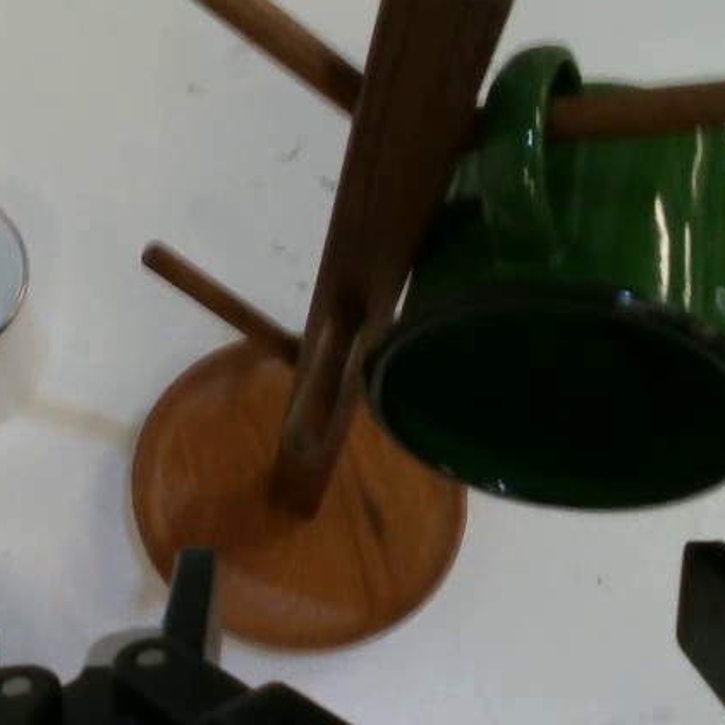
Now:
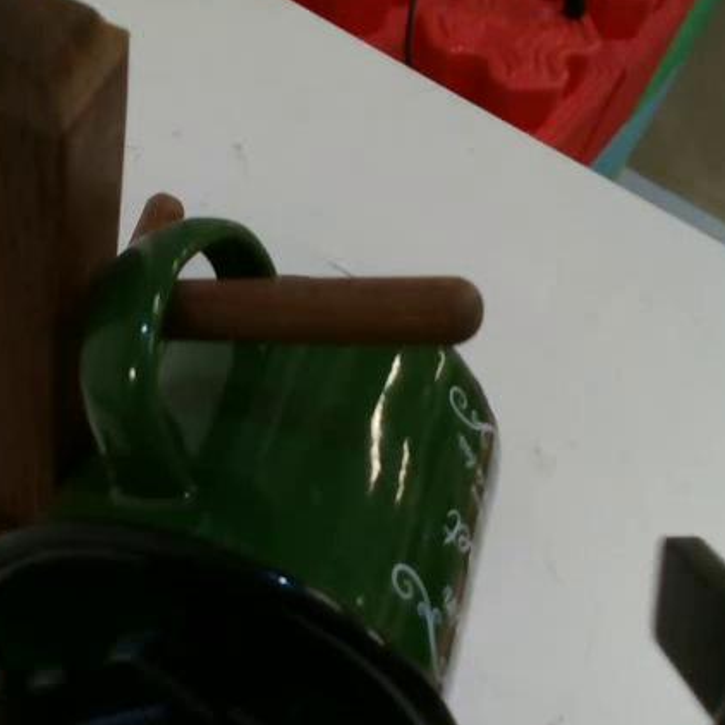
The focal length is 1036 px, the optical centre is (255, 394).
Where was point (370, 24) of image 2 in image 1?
out of view
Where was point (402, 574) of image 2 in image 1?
[722, 295]
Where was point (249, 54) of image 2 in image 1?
out of view
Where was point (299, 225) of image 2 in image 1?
hidden
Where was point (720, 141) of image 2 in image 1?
out of view
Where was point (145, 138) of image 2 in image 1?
out of view
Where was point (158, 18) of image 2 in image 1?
out of view
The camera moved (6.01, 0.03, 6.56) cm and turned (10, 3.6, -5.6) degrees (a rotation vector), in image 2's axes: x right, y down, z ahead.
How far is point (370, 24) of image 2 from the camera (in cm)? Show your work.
In image 1: out of view, so can't triangulate
Estimated depth ≈ 80.2 cm
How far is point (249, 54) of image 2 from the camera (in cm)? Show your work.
In image 1: out of view, so can't triangulate
Estimated depth ≈ 65.5 cm
